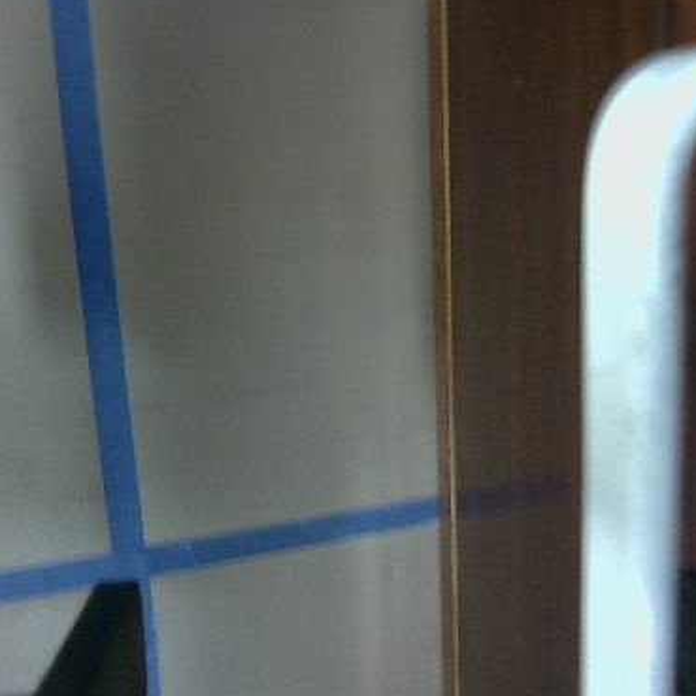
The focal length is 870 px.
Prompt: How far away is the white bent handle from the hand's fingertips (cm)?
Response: ~6.4cm

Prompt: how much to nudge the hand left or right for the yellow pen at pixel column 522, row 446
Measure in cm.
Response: I can't find the yellow pen in this picture.

